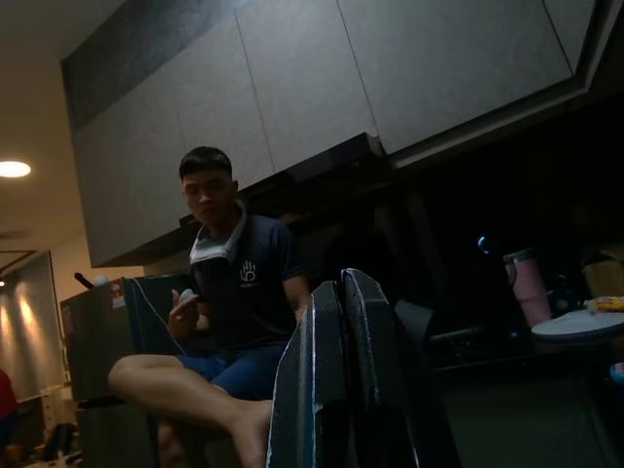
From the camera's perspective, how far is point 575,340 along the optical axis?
889mm

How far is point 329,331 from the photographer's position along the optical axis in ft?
0.260

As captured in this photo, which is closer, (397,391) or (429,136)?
(397,391)

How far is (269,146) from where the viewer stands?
1.430 meters

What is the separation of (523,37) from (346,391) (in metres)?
1.248

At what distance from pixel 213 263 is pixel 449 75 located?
2.932ft

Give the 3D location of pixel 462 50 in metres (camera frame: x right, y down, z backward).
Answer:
(0.428, -0.511, -1.126)

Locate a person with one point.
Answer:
[228,292]

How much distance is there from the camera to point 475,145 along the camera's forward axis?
1181 millimetres

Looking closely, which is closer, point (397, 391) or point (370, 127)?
point (397, 391)

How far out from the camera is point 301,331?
0.273 ft

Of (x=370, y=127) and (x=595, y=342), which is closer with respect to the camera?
(x=595, y=342)

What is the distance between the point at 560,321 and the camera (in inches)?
39.10

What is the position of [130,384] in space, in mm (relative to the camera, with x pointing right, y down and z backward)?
(-456, 389, -971)

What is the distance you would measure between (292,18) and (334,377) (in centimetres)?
156.2

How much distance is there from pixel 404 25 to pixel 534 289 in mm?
867

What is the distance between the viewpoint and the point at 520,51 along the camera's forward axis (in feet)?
3.448

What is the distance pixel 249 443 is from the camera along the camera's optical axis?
77.8cm
